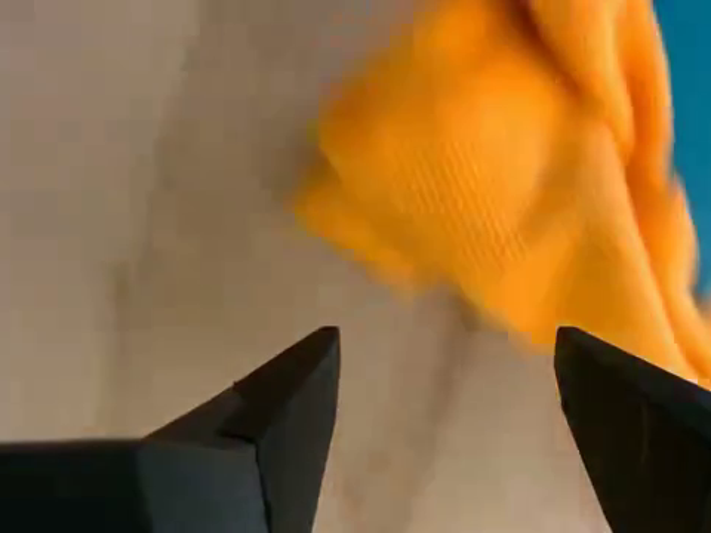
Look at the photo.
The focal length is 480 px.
From the fingertips, the distance to the cloth at 488,194 comes to 4.1cm.
